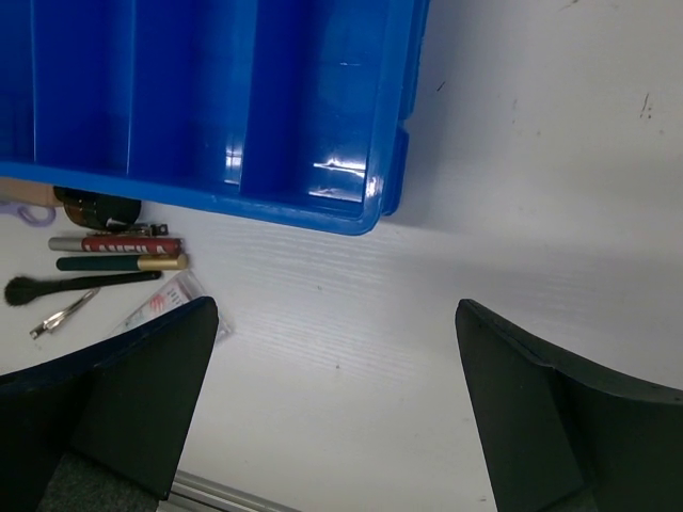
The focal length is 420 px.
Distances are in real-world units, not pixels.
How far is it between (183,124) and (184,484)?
1.044 ft

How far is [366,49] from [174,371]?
0.238m

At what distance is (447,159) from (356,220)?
0.328ft

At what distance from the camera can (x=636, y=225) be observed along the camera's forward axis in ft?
0.807

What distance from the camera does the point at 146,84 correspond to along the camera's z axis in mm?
277

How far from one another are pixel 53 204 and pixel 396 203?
0.932 feet

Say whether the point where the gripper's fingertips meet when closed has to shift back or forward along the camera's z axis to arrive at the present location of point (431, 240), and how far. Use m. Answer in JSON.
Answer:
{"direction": "forward", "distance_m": 0.133}

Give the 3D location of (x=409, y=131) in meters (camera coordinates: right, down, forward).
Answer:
(0.038, -0.080, 0.275)

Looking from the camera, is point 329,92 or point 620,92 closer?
point 620,92

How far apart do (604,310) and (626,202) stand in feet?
0.222

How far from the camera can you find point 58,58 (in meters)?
0.302

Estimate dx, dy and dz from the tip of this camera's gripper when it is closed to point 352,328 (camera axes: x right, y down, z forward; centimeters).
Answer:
(0.7, 3.6, 15.9)

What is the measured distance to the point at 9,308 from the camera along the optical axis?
41.1 cm

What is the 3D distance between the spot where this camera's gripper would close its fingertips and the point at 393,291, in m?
0.150

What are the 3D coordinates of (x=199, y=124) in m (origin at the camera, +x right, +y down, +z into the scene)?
(-0.115, -0.097, 0.314)

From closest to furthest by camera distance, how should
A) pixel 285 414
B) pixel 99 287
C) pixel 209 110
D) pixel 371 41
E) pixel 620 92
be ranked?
1. pixel 620 92
2. pixel 371 41
3. pixel 209 110
4. pixel 285 414
5. pixel 99 287

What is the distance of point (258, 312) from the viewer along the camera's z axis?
0.329 m

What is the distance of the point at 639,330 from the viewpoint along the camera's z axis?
0.254 meters

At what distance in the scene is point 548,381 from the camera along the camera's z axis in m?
0.080

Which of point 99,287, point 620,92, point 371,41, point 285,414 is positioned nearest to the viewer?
point 620,92

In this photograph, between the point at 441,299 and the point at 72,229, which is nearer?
the point at 441,299

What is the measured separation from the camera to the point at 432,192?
27.7 cm

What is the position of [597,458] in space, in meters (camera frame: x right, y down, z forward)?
(0.038, 0.032, 0.064)

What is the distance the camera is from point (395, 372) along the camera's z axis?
0.997ft

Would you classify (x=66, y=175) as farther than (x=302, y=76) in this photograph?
No

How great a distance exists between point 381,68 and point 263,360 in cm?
23.7

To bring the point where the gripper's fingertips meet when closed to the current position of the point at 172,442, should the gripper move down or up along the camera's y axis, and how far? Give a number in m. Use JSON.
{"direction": "down", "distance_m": 0.033}
